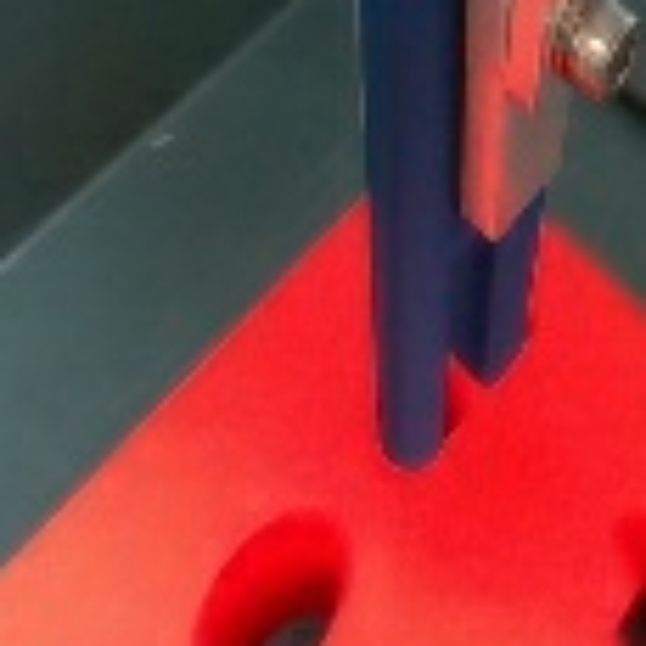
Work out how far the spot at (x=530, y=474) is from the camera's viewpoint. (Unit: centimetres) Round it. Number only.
21
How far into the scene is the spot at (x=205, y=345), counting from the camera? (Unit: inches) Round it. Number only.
11
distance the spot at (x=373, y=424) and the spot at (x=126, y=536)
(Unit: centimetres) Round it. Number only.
6
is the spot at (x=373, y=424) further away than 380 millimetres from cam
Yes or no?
No.
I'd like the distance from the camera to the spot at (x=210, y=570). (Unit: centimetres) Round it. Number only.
20
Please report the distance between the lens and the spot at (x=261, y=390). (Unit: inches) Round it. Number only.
9
